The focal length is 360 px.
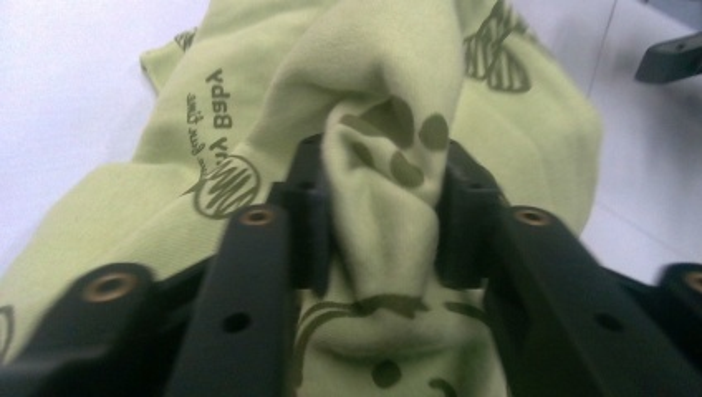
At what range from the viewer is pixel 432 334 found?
0.094 meters

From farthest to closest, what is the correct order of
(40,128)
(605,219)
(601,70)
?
(601,70) > (605,219) > (40,128)

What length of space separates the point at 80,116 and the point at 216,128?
0.262 feet

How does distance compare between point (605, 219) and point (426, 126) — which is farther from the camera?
point (605, 219)

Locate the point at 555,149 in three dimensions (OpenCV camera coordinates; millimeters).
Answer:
(70, -17, 123)

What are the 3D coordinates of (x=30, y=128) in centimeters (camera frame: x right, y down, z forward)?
(-13.6, -3.0, 15.2)

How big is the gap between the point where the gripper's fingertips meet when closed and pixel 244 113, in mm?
54

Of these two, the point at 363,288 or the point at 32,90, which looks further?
the point at 32,90

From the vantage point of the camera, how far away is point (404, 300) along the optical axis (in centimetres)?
9.3

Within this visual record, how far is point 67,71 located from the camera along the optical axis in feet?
0.547

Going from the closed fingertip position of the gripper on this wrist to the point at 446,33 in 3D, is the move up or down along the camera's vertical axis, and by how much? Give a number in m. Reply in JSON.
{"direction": "up", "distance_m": 0.043}

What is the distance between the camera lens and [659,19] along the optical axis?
1.052ft

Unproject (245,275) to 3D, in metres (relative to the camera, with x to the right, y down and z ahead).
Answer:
(-0.018, 0.013, 0.062)

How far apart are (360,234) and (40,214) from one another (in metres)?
0.132

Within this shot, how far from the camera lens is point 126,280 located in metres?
0.062

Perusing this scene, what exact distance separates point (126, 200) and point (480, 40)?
14.2 centimetres

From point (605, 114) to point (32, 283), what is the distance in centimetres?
32.0

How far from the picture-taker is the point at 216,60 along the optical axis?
131mm

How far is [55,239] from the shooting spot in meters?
0.112

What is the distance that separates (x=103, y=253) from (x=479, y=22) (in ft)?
0.508

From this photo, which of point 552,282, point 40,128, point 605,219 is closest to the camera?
point 552,282

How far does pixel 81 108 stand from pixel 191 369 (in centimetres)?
16.6

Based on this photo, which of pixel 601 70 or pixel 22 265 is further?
pixel 601 70

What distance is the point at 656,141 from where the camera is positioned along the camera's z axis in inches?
9.88

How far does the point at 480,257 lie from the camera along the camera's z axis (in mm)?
85

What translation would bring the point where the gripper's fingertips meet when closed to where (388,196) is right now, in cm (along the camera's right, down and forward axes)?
(0.5, 0.4, -1.4)

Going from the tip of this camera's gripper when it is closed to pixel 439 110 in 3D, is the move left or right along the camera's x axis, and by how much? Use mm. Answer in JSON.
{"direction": "right", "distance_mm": 19}
